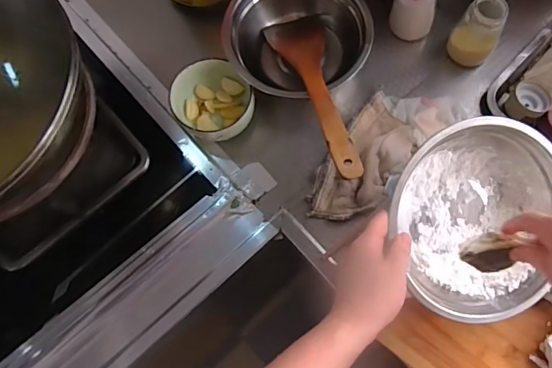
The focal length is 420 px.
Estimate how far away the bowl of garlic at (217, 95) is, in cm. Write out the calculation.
Endpoints: (168, 100), (255, 100)
Physical span ≈ 11.5 cm
Apparent span = 255 − 168 = 87 px
Distance from the camera = focal length × physical span / apparent span = 420 × 11.5 / 87 = 55.5 cm
